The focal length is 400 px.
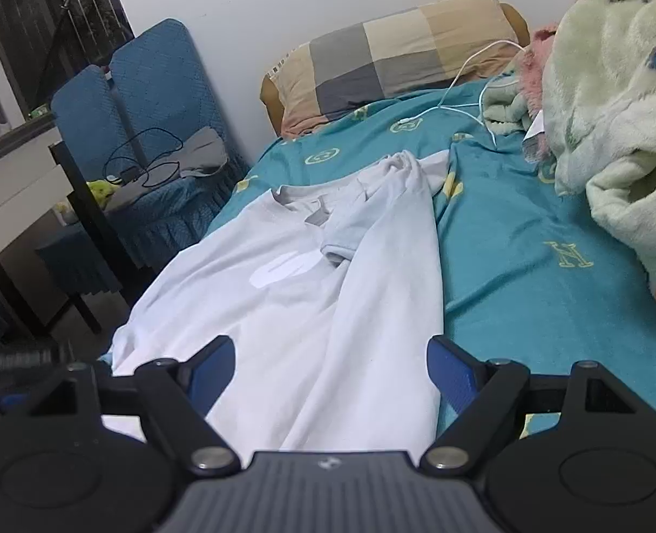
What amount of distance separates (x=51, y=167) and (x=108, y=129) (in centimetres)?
67.0

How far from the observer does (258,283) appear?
18.49 inches

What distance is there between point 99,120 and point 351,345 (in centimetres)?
146.0

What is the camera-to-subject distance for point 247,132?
4.542 feet

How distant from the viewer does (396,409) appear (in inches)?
10.20

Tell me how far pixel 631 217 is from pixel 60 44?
2046 mm

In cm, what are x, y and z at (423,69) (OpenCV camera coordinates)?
(23.9, -49.0, 90.1)

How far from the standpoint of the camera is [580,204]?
1.357 feet

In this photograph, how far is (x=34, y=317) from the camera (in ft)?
4.120

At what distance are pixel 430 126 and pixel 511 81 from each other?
18.4 cm

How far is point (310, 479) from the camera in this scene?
5.5 cm

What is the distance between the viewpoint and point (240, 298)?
452 millimetres

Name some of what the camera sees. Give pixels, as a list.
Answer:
- white cable (480,103)

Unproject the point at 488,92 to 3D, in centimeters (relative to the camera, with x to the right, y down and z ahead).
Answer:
(31.4, -33.8, 68.9)

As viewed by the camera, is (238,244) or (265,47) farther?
(265,47)

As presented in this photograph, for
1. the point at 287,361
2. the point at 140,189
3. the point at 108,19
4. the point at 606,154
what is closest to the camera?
the point at 606,154

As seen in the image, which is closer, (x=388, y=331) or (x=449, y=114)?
(x=388, y=331)

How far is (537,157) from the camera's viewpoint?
45.3 centimetres
